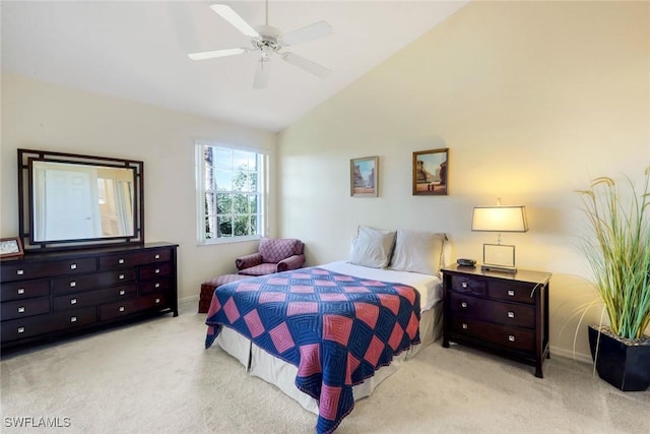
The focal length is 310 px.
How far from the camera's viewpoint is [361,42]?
3.40m

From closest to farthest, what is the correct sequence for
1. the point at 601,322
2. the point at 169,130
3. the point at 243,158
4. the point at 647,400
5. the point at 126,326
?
the point at 647,400, the point at 601,322, the point at 126,326, the point at 169,130, the point at 243,158

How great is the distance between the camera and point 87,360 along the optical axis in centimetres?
266

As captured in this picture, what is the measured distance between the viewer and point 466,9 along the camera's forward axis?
3195 mm

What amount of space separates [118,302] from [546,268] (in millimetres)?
4309

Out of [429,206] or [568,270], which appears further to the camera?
[429,206]

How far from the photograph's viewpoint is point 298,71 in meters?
3.72

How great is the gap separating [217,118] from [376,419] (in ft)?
13.7

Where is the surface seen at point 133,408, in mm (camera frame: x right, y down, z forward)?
(-1274, 1271, 2053)

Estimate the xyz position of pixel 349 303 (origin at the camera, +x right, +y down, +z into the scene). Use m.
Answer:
(0.18, 0.62, 2.22)

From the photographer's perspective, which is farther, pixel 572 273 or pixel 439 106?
pixel 439 106

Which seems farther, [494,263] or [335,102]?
[335,102]

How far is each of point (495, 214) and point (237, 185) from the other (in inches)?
144

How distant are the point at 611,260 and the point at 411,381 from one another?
5.83 ft

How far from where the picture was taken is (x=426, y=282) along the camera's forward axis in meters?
2.98

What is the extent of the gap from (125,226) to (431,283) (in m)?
3.51

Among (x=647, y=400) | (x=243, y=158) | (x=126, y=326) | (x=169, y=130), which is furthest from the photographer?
(x=243, y=158)

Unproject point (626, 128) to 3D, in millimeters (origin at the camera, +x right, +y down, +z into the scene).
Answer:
(2430, -713, 2488)

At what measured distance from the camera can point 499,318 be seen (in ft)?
8.74

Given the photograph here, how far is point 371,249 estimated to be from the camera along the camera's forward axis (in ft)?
12.1

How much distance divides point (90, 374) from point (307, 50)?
3572 millimetres

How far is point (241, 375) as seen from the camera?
2.46 m

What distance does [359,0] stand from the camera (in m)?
2.84
